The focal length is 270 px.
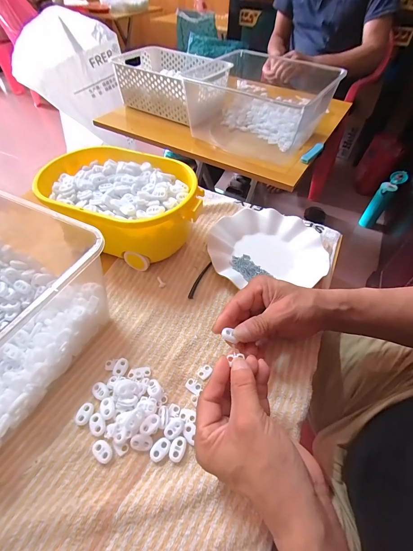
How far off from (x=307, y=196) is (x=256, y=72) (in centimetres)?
64.4

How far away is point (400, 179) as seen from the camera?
1.164m

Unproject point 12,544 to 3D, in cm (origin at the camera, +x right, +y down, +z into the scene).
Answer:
(-16.7, 23.0, 23.1)

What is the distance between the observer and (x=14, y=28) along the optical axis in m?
1.599

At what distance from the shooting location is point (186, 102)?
0.682 meters

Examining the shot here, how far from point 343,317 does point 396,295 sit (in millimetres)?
72

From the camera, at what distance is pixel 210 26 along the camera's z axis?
1.258m

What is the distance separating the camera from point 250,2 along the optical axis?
4.318 ft

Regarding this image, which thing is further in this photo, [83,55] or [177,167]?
[83,55]

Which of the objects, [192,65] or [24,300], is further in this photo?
[192,65]

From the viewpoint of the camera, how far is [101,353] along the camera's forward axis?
33.9 centimetres

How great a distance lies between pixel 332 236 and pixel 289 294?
23.9 centimetres

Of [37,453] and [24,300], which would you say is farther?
[24,300]

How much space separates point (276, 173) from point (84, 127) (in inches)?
39.74

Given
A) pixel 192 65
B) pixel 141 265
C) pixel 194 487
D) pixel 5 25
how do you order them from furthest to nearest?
pixel 5 25
pixel 192 65
pixel 141 265
pixel 194 487

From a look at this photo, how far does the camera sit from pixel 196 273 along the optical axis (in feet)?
1.377

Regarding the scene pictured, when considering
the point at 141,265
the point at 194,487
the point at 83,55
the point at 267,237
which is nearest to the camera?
the point at 194,487

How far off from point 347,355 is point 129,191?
409 mm

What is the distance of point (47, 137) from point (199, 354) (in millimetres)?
2404

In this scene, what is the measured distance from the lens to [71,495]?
9.87 inches

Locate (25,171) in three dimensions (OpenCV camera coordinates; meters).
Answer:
(-1.115, -0.640, 1.664)

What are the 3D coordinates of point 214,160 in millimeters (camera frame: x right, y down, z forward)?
(19, -278, 650)

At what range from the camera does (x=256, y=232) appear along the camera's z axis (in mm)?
478
